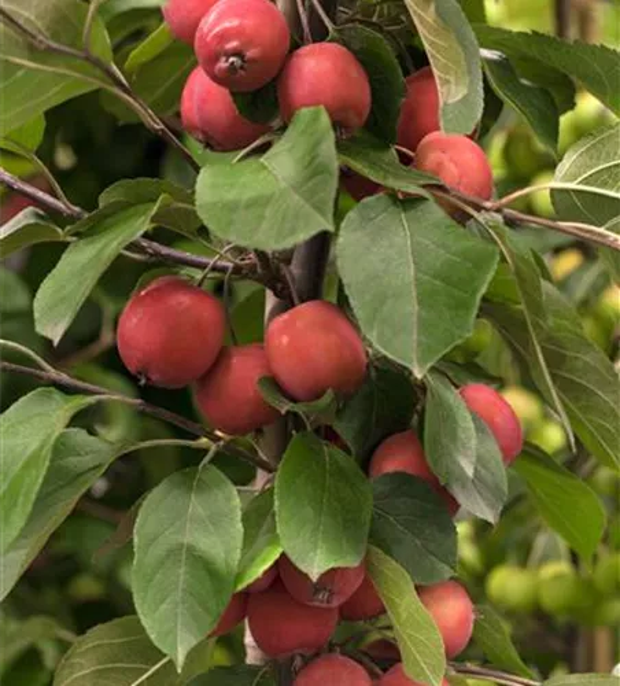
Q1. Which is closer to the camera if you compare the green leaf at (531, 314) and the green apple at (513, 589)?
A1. The green leaf sits closer.

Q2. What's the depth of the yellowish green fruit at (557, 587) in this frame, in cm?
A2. I'd estimate 144.0 cm.

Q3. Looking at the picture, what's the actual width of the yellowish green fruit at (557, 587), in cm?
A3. Close to 3.7 cm.

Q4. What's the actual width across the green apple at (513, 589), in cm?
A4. Maybe 3.8 cm.

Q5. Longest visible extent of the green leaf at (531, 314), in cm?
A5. around 8.9 cm

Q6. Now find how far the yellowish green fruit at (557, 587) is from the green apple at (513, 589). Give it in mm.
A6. It's about 43 mm.

